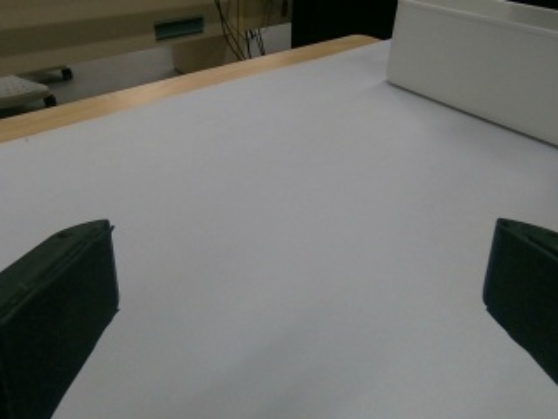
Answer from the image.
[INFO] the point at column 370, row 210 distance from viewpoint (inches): 11.0
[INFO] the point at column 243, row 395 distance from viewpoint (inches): 6.7
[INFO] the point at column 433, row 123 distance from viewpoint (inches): 15.6
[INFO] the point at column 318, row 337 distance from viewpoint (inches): 7.8
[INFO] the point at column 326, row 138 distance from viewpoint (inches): 14.1
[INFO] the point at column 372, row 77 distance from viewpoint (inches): 19.1
